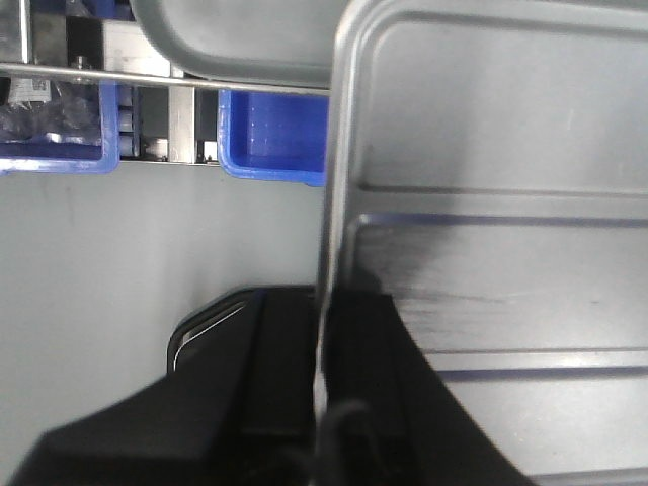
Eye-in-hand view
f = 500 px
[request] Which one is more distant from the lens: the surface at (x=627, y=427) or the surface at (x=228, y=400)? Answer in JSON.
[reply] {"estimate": "surface at (x=627, y=427)"}
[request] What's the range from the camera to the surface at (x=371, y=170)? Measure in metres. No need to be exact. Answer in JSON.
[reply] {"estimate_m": 0.12}
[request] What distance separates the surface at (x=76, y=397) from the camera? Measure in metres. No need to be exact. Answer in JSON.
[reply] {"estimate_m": 0.95}
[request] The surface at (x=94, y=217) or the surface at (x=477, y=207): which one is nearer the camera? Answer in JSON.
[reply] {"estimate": "surface at (x=477, y=207)"}
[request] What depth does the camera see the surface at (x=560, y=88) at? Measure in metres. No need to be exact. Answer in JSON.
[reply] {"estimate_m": 0.12}
